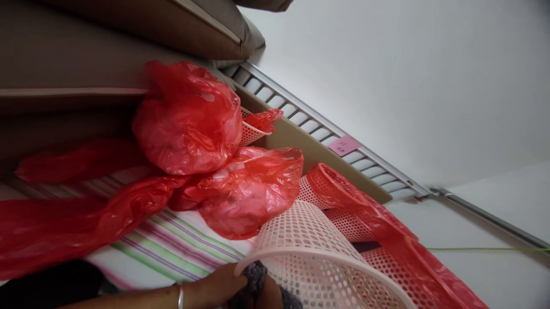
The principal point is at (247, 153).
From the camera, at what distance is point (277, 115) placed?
0.507 meters

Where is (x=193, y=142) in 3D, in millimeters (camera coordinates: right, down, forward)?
(-110, -31, 275)

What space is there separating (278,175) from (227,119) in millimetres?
254

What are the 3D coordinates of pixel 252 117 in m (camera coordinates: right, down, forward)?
(0.020, -0.192, 0.538)

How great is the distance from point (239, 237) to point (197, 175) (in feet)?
0.891

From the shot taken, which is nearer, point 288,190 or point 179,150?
point 179,150

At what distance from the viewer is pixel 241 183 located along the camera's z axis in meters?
0.364

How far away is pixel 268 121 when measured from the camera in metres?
0.511

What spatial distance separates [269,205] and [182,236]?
230 millimetres

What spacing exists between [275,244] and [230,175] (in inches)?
8.52

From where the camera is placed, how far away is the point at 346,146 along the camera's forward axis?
892 mm

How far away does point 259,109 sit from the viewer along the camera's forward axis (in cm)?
73.2

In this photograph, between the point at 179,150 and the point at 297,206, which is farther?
the point at 297,206

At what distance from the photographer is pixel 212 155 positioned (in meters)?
0.303

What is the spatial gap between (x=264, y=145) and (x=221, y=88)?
2.025 feet

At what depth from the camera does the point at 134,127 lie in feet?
0.945

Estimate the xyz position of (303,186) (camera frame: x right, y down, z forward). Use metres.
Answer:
(0.291, 0.226, 0.700)

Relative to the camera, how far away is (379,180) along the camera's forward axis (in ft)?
3.378

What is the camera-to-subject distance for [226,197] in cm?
34.1

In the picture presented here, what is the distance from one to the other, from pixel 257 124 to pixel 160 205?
44.2cm
